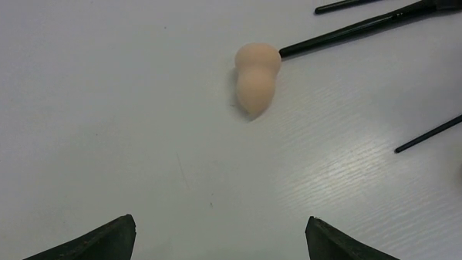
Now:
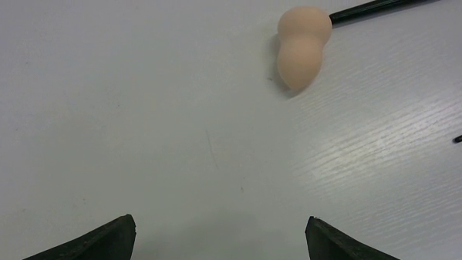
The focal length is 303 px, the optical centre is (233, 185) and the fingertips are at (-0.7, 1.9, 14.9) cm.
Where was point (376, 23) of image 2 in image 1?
[319, 56]
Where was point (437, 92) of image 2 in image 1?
[376, 112]
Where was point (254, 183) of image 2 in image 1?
[222, 198]
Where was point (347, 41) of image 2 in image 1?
[295, 71]
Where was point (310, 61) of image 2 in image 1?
[264, 87]
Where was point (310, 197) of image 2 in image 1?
[273, 209]
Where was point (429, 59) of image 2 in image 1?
[367, 84]
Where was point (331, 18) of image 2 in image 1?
[280, 52]
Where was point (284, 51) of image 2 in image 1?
[241, 81]
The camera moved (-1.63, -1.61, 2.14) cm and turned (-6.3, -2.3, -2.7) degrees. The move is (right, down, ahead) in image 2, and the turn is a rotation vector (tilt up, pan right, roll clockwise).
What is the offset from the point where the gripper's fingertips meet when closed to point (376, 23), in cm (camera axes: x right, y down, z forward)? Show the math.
Match in image 1: (319, 56)
Lens distortion: small
With the camera's turn undone = (319, 56) rotated by (6.3, 2.3, 2.7) degrees = (345, 17)
Disparity in x = 345 - 376 = -31 px
Pixels from centre = 345 - 233 = 112 px
Depth = (focal length × move right - pixels from centre × move ahead) / disparity = (303 × (-1.63) - 112 × 2.14) / (-31) = (-493.89 - 239.68) / (-31) = -733.57 / (-31) = 23.7 cm
Right of the camera ≈ 11.3 cm
Down from the camera ≈ -12.8 cm
From the fingertips = (right, down, depth) - fingertips = (11.3, -12.8, 23.7) - (-0.7, 1.9, 14.9) = (12.0, -14.7, 8.8) cm
Between the fingers? no
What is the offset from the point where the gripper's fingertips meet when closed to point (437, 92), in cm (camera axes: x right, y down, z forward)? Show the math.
Match in image 1: (376, 112)
Lens distortion: small
With the camera's turn undone = (376, 112) rotated by (6.3, 2.3, 2.7) degrees = (400, 81)
Disparity in x = 400 - 437 = -37 px
Pixels from centre = 400 - 233 = 167 px
Depth = (focal length × move right - pixels from centre × move ahead) / disparity = (303 × (-1.63) - 167 × 2.14) / (-37) = (-493.89 - 357.38) / (-37) = -851.27 / (-37) = 23.0 cm
Right of the camera ≈ 15.7 cm
Down from the camera ≈ -7.1 cm
From the fingertips = (right, down, depth) - fingertips = (15.7, -7.1, 23.0) - (-0.7, 1.9, 14.9) = (16.4, -9.0, 8.1) cm
Between the fingers? no
